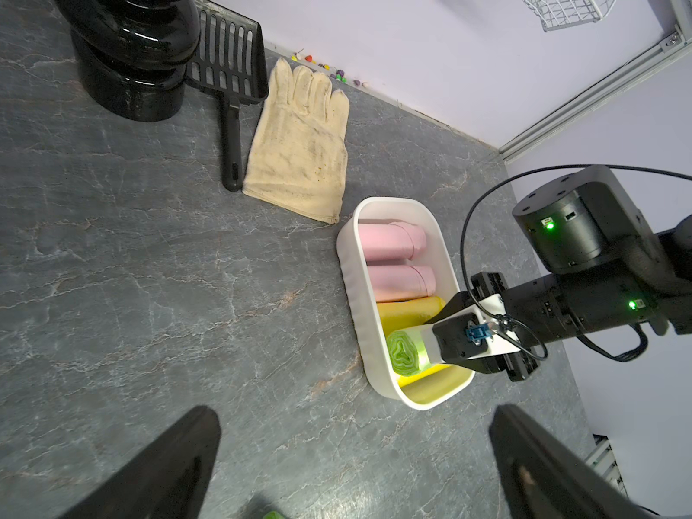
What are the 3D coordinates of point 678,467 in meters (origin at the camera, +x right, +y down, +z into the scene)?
(0.660, 0.386, 0.573)

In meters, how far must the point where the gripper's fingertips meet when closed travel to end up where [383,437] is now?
0.31

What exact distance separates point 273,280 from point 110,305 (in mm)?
147

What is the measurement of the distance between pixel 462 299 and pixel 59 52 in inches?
18.25

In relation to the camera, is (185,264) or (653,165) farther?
(653,165)

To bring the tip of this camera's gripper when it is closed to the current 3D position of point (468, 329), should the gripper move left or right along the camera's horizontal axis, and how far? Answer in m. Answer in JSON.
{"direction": "right", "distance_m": 0.100}

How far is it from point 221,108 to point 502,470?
0.41 m

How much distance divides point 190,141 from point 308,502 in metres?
0.38

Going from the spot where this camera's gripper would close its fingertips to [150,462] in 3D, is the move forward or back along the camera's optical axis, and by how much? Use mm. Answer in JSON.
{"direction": "back", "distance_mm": 27}

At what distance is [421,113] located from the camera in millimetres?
660

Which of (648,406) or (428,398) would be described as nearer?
(428,398)

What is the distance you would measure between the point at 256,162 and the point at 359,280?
189 millimetres

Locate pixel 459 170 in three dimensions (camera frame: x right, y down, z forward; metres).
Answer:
(0.258, -0.190, 0.659)

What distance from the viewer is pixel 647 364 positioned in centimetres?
60.5

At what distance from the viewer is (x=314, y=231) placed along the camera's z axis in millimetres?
391

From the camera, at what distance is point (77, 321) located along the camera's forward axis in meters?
0.24

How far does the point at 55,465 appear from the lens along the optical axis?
0.689 ft

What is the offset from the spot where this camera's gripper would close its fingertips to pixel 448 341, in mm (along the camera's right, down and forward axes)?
(88, 17, 157)

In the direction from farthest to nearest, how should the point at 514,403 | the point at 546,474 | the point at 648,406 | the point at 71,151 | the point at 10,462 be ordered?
1. the point at 648,406
2. the point at 514,403
3. the point at 71,151
4. the point at 10,462
5. the point at 546,474

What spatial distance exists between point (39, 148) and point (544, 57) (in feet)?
2.65

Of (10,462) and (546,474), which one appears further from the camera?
(10,462)

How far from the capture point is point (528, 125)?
782 millimetres

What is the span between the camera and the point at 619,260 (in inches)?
8.48

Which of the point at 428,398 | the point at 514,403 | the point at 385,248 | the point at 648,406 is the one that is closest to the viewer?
the point at 428,398

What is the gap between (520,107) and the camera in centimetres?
71.1

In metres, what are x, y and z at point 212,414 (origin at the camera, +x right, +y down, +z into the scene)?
(-0.043, 0.047, 0.095)

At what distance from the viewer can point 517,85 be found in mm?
643
